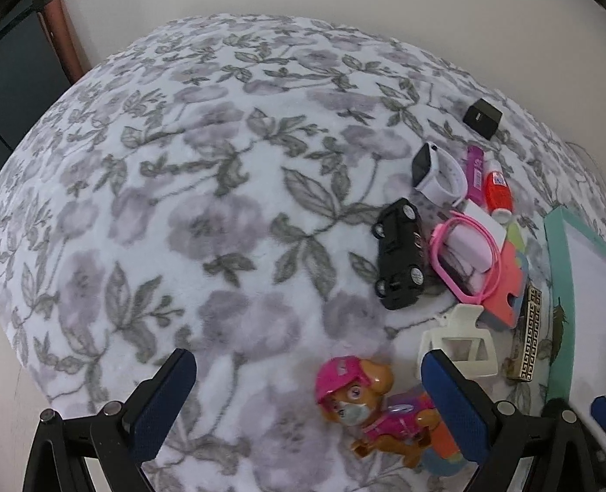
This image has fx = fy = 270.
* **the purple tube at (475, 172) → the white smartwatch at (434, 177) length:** 8 centimeters
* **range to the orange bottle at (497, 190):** 21 centimeters
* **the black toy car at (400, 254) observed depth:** 17 centimeters
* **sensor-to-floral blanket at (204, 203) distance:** 20 centimeters
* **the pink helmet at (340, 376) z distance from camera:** 13 centimeters
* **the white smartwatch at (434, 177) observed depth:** 19 centimeters
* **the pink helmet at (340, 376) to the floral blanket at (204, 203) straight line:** 16 centimeters
